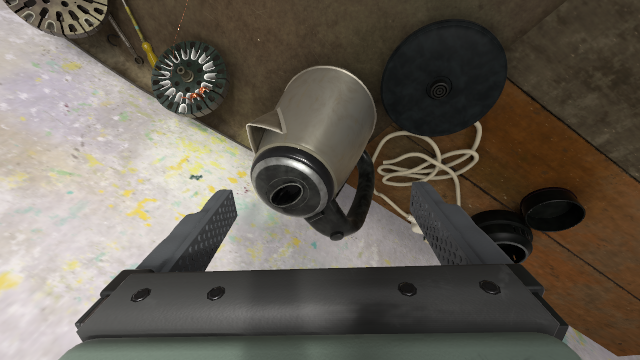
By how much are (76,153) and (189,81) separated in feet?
0.574

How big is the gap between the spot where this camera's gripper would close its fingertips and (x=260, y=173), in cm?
12.0

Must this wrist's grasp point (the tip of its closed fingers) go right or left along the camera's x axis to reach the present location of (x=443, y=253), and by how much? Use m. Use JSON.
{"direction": "right", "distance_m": 0.054}

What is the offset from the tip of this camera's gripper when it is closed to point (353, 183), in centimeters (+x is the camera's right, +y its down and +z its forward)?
(6.4, -0.6, 33.9)

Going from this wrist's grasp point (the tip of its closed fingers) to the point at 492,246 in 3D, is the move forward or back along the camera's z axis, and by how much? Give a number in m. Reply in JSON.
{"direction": "back", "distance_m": 0.065}

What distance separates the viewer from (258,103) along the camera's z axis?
439 millimetres

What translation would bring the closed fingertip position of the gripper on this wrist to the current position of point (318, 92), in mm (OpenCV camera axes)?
(-3, -117, 143)

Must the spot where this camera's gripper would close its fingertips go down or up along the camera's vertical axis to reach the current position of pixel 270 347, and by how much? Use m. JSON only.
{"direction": "down", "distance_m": 0.023}

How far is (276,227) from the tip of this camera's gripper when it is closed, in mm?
282

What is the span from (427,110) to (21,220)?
1.631 ft

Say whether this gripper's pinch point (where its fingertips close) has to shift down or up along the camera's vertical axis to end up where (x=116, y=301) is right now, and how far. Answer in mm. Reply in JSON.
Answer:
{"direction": "down", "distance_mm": 20}

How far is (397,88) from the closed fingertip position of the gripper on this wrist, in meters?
0.252

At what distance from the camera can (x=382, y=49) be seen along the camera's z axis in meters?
0.337

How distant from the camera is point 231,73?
1.365 feet

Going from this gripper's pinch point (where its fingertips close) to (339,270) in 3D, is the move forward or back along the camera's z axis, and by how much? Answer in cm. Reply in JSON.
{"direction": "back", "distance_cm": 8.9}

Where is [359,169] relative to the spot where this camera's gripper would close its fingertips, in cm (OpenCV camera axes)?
(6.3, -2.9, 25.0)

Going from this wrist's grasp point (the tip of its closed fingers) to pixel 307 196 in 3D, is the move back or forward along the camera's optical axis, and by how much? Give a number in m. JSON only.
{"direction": "forward", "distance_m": 0.102}

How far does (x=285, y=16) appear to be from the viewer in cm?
34.2

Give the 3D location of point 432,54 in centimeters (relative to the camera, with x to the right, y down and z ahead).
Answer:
(13.7, -15.2, 31.2)

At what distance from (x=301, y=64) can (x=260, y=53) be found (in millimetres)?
64
